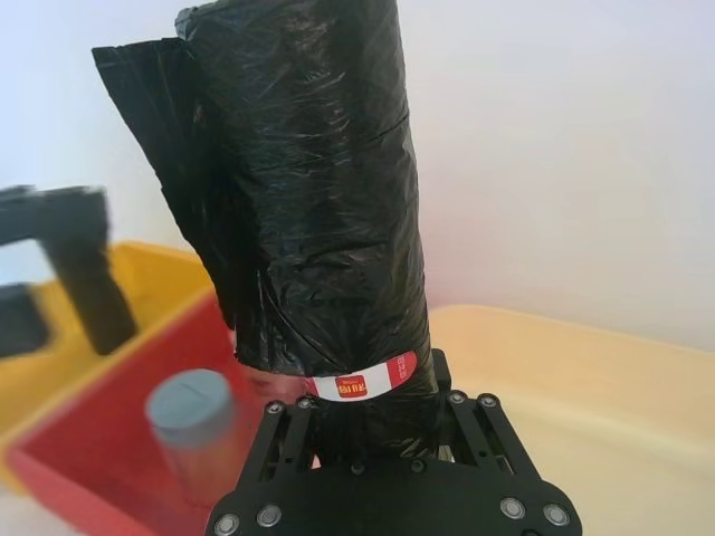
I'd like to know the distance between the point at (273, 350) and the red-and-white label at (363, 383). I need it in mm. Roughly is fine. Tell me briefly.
Just about 26 millimetres.
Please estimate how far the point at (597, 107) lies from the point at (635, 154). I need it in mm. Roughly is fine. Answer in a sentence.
My estimate is 42 millimetres.
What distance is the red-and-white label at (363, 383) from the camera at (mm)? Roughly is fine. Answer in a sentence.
It's about 118 millimetres away.
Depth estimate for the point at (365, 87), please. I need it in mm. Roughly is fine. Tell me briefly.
Roughly 92 millimetres from the viewpoint.
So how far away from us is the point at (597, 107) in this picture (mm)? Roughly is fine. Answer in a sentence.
That's 299 millimetres.
